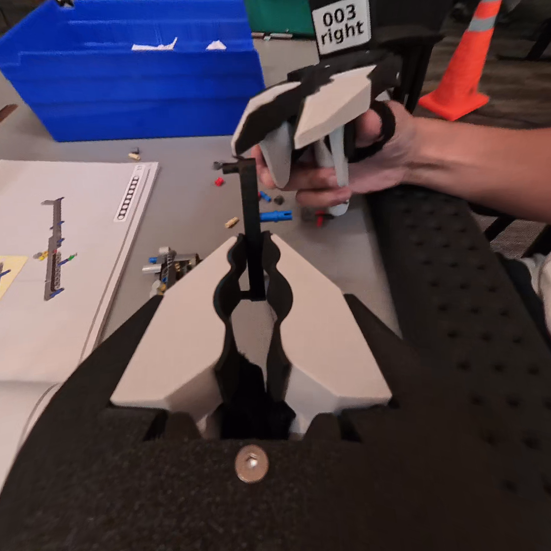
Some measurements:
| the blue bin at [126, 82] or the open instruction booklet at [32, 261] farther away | blue bin |
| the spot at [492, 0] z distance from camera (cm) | 145.1 |
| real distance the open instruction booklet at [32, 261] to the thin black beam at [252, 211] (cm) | 23.8 |
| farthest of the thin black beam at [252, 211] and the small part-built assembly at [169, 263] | small part-built assembly |
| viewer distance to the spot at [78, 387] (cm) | 6.3 |
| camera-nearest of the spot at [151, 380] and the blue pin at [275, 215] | spot at [151, 380] |
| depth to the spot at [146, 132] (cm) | 35.4 |
